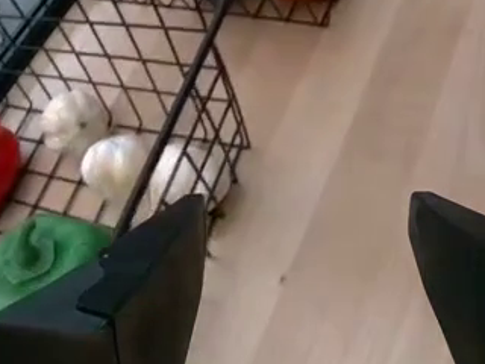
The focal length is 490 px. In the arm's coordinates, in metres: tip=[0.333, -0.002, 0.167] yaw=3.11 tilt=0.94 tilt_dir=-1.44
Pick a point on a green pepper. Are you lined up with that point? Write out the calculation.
Green pepper: pixel (55, 243)
Spot straight below the gripper: (357, 353)
Offset right in the picture ~ -0.145 m
Offset up in the picture ~ 0.048 m
Picture right, in the arm's axes = (cos(yaw), sin(yaw)) = (cos(3.11), sin(3.11)) = (-1.000, 0.032)
Picture up, in the arm's axes = (-sin(yaw), cos(yaw)) = (-0.032, -1.000)
Move = offset right * picture right + offset up * picture up = -0.145 * (-1.000, 0.032) + 0.048 * (-0.032, -1.000) = (0.143, -0.053) m
Goal = tip + move = (0.333, -0.002) + (0.143, -0.053) = (0.476, -0.055) m
Distance to move = sqrt(0.143**2 + (-0.053)**2) = 0.153 m
Lined up (within 0.02 m)? 0.153 >= 0.02, so no
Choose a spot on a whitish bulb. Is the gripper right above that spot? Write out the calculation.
Whitish bulb: pixel (76, 122)
Spot straight below the gripper: (357, 353)
Offset right in the picture ~ -0.177 m
Offset up in the picture ~ 0.154 m
Picture right, in the arm's axes = (cos(yaw), sin(yaw)) = (cos(3.11), sin(3.11)) = (-1.000, 0.032)
Picture up, in the arm's axes = (-sin(yaw), cos(yaw)) = (-0.032, -1.000)
Move = offset right * picture right + offset up * picture up = -0.177 * (-1.000, 0.032) + 0.154 * (-0.032, -1.000) = (0.172, -0.160) m
Goal = tip + move = (0.333, -0.002) + (0.172, -0.160) = (0.505, -0.162) m
Distance to move = sqrt(0.172**2 + (-0.160)**2) = 0.235 m
Lined up (within 0.02 m)? 0.235 >= 0.02, so no
